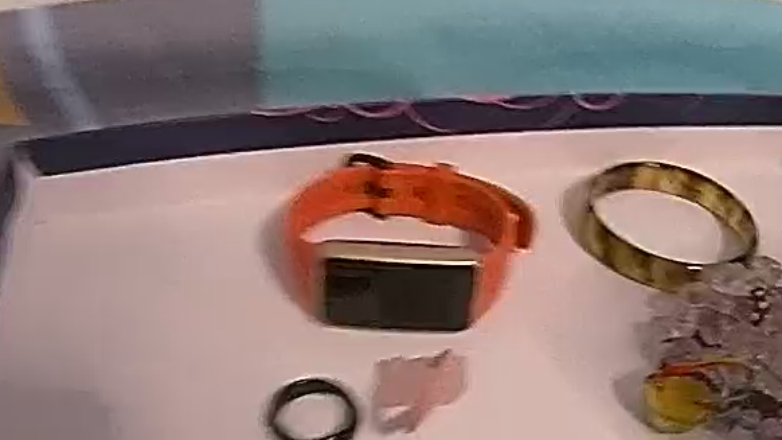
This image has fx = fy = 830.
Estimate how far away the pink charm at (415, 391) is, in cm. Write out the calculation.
Physical span ≈ 2.3 cm
Opposite edges: (372, 398), (463, 384)
Span in pixels = √((463 − 372)² + (398 − 384)²) = 92 px
Depth = focal length × physical span ÷ span in pixels = 830 × 2.3 ÷ 92 = 20.7 cm
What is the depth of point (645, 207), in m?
0.281
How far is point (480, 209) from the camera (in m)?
0.250
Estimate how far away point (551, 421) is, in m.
0.207
